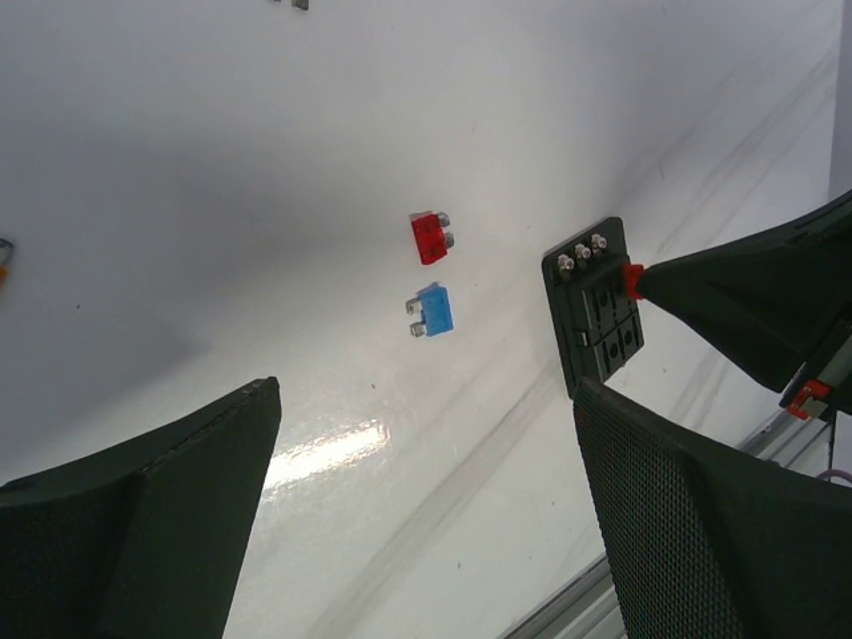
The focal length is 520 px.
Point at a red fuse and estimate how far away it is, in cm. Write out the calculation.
Pixel: (433, 240)
Opposite edges: (428, 213), (439, 259)
Size in pixels = sqrt((439 - 428)^2 + (259 - 213)^2) = 47 px
Physical size: about 1.9 cm
Distance = focal length * physical size / size in pixels = 520 * 1.9 / 47 = 21.0 cm
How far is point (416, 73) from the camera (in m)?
0.202
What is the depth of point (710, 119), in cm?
36.0
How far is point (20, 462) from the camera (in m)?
0.138
